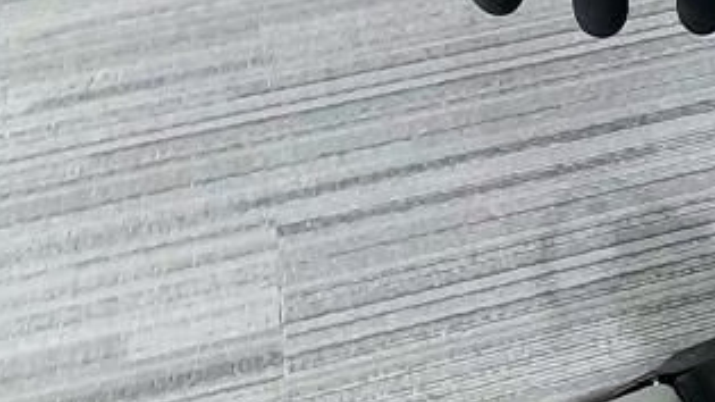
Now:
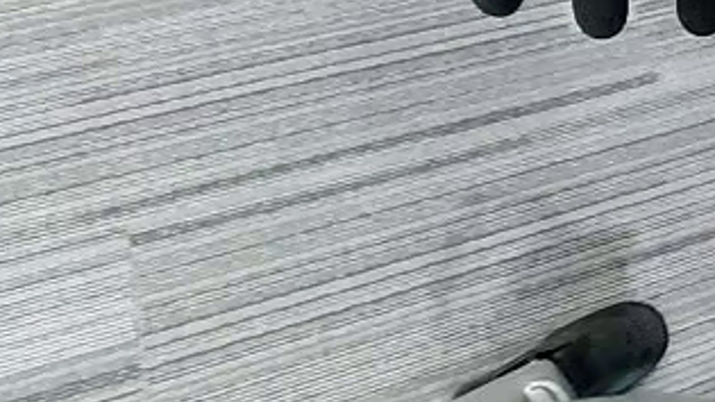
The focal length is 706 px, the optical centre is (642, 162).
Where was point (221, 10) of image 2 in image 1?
[366, 12]
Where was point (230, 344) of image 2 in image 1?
[363, 338]
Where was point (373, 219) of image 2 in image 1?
[500, 222]
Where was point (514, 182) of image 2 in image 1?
[639, 192]
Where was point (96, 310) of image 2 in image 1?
[244, 296]
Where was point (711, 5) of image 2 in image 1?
on the gripper
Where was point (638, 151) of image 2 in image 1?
out of view
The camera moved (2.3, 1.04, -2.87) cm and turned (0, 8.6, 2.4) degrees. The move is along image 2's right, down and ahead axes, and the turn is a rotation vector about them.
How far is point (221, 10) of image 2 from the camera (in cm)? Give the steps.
In image 1: (366, 12)
Lens distortion: small
Corrected for the turn = (366, 12) rotated by (0, -8.6, -2.4) degrees = (228, 16)
Parallax in x = 228 - 221 = 7 px, too small to triangulate
Depth: about 66.9 cm
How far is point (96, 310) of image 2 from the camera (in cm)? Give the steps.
In image 1: (244, 296)
Lens distortion: small
Corrected for the turn = (244, 296) rotated by (0, -8.6, -2.4) degrees = (97, 331)
Parallax in y = 331 - 310 = 21 px
Pixels from centre = 331 - 162 = 169 px
Depth = (focal length * move down - pixels from centre * move ahead) / parallax = (706 * 1.04 - 169 * (-2.87)) / 21 = (734.24 - (-485.03)) / 21 = 1219.27 / 21 = 58.1 cm
